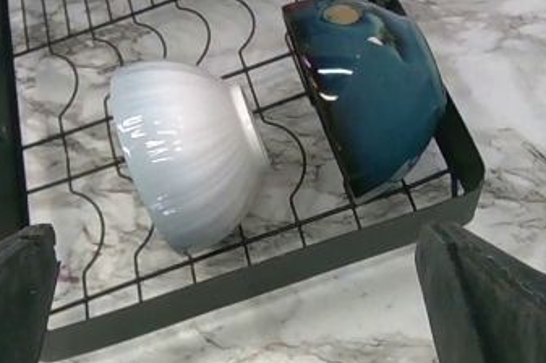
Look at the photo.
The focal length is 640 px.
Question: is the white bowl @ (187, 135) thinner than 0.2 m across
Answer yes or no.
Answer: Yes.

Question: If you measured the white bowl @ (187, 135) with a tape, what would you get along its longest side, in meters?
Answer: Approx. 0.103 m.

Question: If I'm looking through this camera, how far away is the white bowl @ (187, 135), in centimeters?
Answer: Approx. 32.9 cm.

